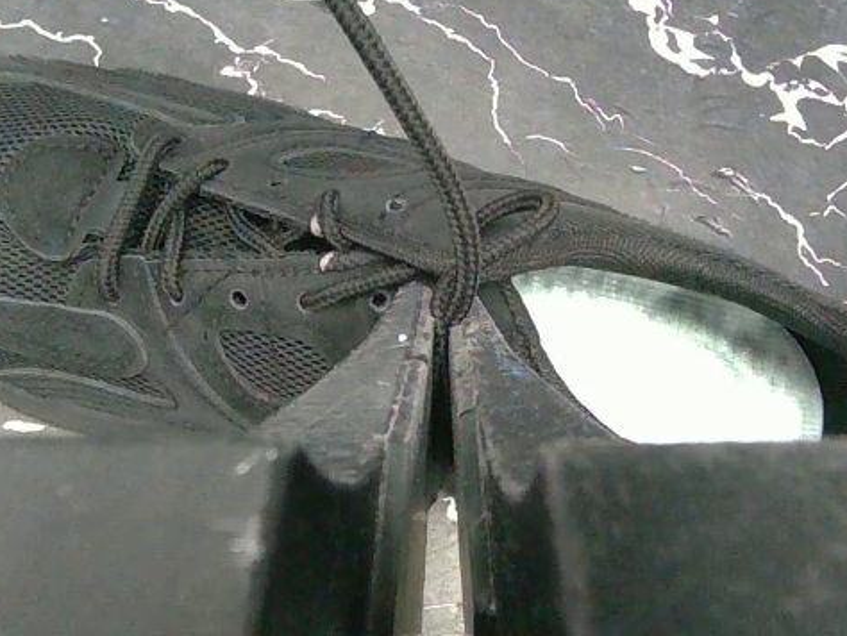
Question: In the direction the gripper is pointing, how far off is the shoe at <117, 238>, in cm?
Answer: 2.0cm.

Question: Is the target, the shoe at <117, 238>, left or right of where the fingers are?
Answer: Left.

